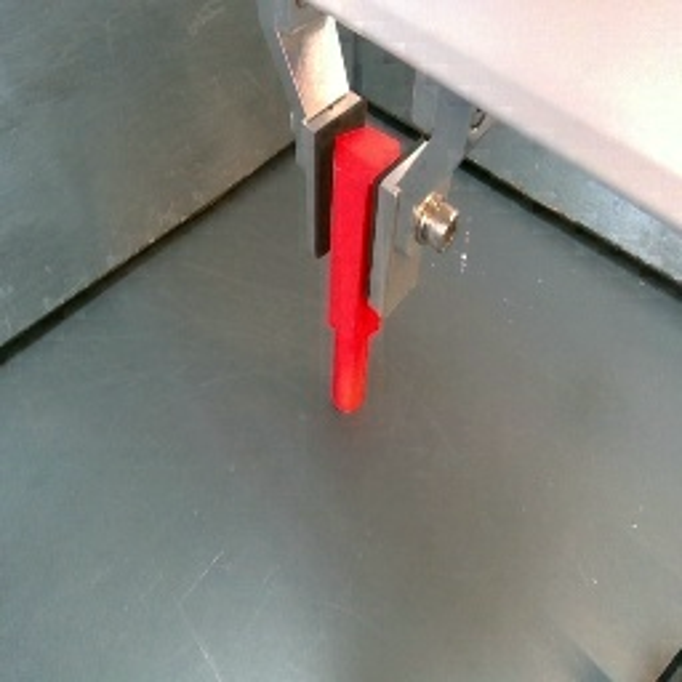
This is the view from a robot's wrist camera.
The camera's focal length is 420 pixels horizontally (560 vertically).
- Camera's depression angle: 50°
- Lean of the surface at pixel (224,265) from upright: 90°
